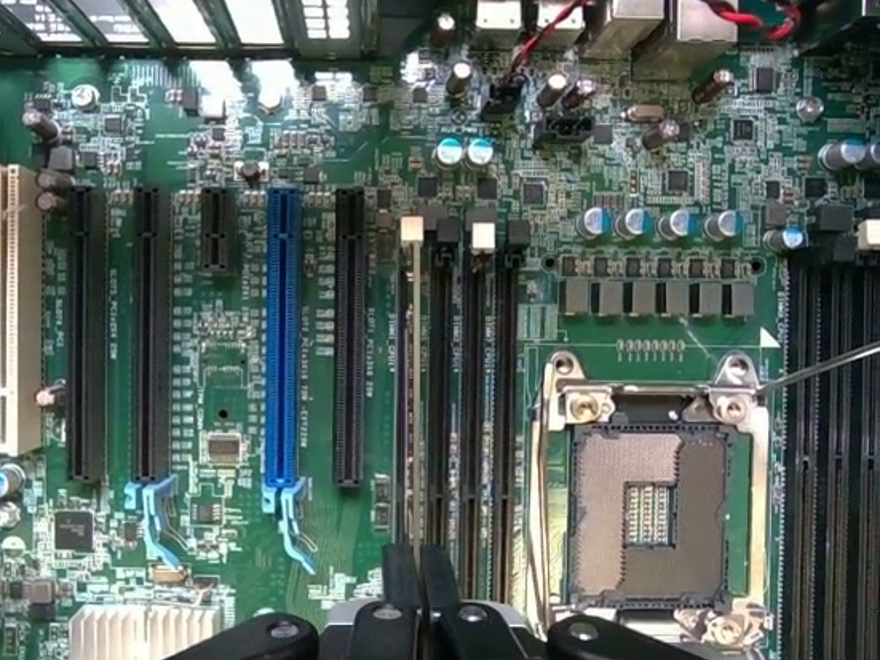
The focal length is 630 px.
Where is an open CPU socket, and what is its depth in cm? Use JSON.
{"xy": [650, 505], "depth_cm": 20.0}
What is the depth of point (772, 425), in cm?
20.1
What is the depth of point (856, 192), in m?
0.201
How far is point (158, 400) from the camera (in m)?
0.196
